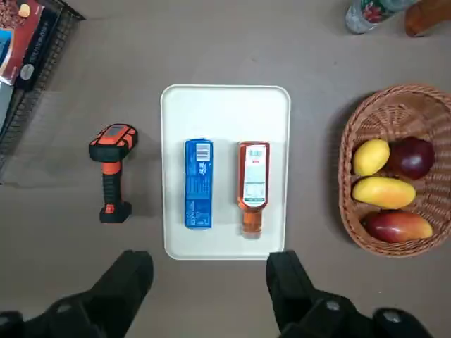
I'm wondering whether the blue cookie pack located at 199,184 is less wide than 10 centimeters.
Yep.
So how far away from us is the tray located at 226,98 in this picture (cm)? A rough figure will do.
56
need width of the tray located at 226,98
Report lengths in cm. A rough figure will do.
27
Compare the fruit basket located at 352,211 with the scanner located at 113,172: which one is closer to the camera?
scanner
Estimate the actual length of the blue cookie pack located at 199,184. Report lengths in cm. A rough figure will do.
18
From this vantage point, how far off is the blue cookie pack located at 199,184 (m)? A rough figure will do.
0.53
